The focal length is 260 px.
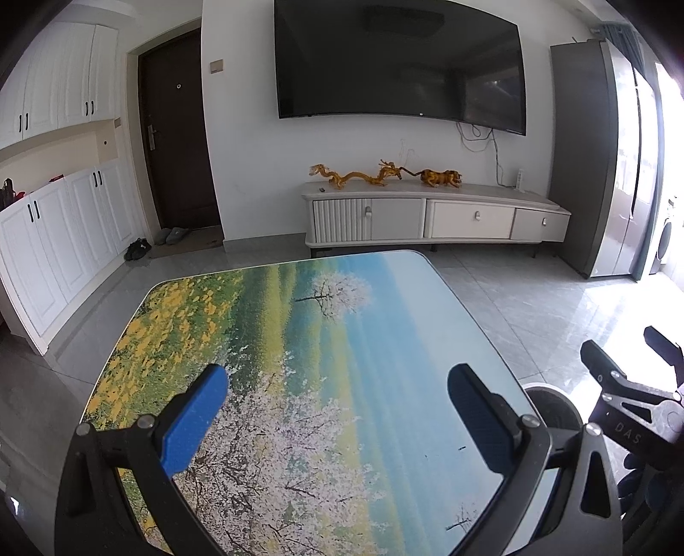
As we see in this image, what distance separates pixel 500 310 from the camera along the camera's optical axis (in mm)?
1053

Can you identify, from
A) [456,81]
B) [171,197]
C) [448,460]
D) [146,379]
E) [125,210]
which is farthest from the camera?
[171,197]

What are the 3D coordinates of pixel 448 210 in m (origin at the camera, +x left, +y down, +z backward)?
(-0.592, -0.420, -1.287)

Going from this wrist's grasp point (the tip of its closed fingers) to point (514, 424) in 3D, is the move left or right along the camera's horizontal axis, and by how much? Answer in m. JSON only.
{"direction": "right", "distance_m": 0.054}

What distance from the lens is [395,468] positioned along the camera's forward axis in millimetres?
191

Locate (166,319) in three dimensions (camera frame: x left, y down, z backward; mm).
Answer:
(297, 54, -380)

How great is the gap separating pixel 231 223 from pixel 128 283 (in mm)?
938

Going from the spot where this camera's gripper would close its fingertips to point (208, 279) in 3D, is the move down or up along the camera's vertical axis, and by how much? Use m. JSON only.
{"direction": "up", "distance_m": 0.054}

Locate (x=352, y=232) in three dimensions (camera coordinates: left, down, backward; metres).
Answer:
(-0.070, -0.292, -1.337)

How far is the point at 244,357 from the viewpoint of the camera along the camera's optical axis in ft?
1.028

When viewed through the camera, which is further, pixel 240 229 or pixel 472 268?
pixel 240 229

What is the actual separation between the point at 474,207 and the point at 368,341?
1292mm

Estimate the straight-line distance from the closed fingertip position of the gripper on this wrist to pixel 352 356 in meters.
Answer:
0.187

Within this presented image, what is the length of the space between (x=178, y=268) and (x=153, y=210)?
39.63 inches

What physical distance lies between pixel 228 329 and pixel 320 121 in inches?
52.27

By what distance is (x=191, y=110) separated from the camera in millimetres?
1568

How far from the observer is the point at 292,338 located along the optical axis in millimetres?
341

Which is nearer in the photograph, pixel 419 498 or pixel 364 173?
pixel 419 498

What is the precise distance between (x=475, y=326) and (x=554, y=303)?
47.31 inches

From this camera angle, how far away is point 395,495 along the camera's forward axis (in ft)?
0.555

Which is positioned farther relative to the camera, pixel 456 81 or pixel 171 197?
pixel 171 197

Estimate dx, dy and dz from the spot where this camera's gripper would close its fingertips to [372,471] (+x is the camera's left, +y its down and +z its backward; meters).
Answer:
(-0.030, 0.127, -0.061)

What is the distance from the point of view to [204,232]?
205.7 centimetres

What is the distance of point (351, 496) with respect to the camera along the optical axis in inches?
6.74

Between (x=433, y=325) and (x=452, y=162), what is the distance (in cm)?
147.8

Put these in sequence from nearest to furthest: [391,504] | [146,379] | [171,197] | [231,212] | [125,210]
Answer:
[391,504] < [146,379] < [231,212] < [125,210] < [171,197]

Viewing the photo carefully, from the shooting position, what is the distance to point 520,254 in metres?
1.508
